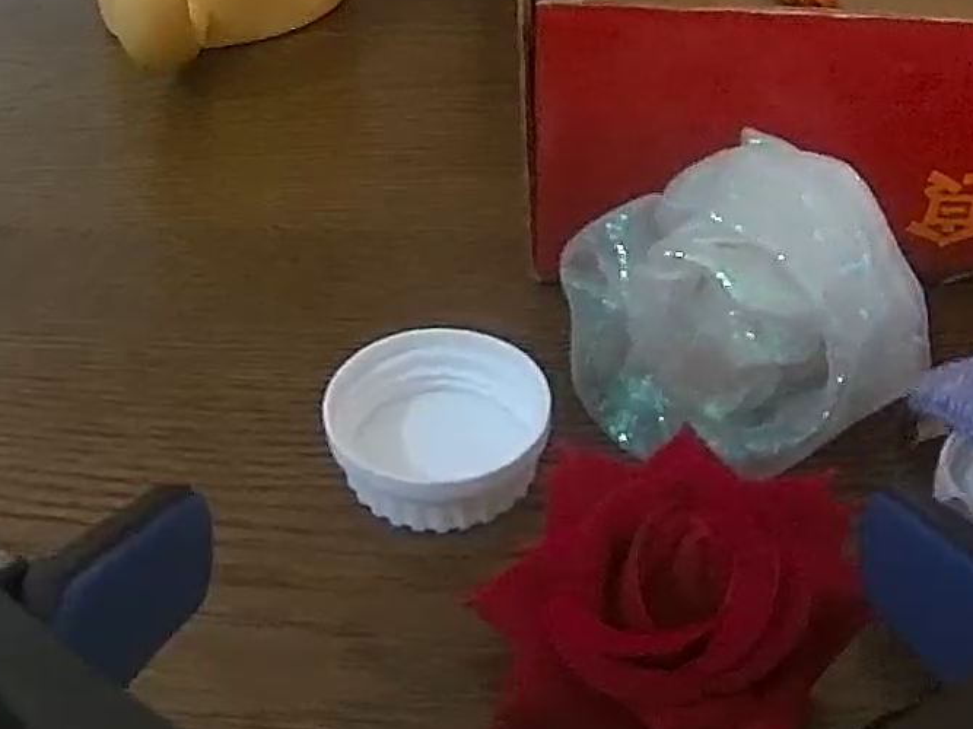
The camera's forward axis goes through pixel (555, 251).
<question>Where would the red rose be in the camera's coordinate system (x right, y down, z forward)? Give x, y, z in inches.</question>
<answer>[0.7, 2.2, 5.7]</answer>
